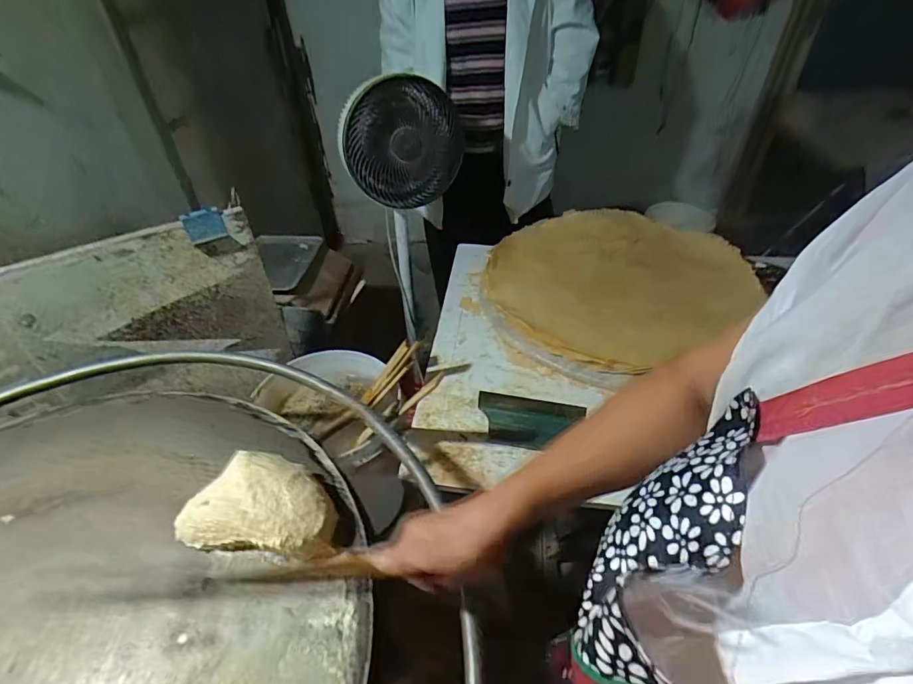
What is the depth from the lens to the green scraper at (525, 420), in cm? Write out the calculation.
Opposite edges: (478, 398), (585, 416)
True span parallel to the image plane ≈ 19.5 cm
Span in the image = sqrt((585 - 478)^2 + (416 - 398)^2) = 109 px
Focal length ≈ 470 px
Distance from the camera = focal length * true span / span in the image = 470 * 19.5 / 109 = 84.1 cm
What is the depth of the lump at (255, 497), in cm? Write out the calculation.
Opposite edges: (176, 516), (336, 526)
True span parallel to the image plane ≈ 16.8 cm
Span in the image = sqrt((336 - 176)^2 + (526 - 516)^2) = 160 px
Distance from the camera = focal length * true span / span in the image = 470 * 16.8 / 160 = 49.4 cm
